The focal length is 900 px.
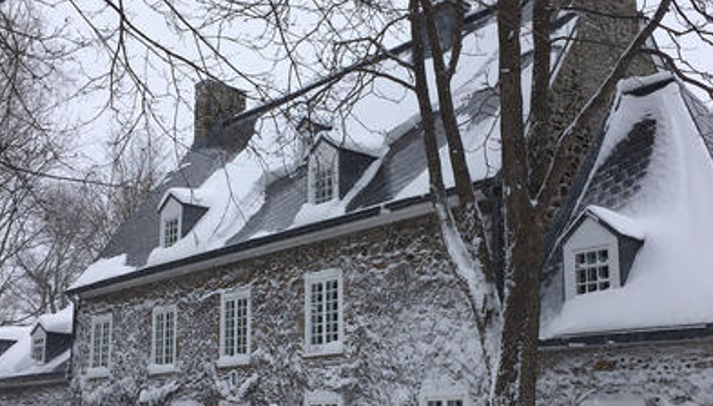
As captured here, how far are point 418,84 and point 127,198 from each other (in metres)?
26.5

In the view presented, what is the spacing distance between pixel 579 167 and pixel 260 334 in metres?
7.11

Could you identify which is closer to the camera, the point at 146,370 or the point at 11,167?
the point at 11,167

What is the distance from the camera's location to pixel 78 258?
132ft

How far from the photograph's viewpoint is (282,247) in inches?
701

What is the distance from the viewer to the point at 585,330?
12779mm

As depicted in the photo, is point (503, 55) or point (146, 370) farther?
point (146, 370)

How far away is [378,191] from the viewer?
16.2 m

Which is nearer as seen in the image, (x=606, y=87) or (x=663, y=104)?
(x=606, y=87)

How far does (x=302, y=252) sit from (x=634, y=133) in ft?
21.6

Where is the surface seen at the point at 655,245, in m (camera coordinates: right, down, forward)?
(4.42, 0.63, 13.10)

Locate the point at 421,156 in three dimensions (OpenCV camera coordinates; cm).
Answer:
(117, -83, 1609)

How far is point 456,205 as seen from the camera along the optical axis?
47.4ft

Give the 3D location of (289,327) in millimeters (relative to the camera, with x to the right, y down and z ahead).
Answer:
(-1309, 2426, 17413)

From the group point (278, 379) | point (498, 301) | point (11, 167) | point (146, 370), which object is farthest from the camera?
point (146, 370)

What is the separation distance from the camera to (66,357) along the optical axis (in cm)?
2602

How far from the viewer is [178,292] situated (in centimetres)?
2063

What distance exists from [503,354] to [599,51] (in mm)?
9255

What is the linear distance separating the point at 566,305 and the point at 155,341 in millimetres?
10957

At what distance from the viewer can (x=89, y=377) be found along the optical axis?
22.8m

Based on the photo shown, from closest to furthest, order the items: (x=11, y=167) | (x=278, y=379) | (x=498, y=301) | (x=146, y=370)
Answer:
(x=11, y=167)
(x=498, y=301)
(x=278, y=379)
(x=146, y=370)

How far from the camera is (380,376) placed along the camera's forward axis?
15.4m

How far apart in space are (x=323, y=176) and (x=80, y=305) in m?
9.98
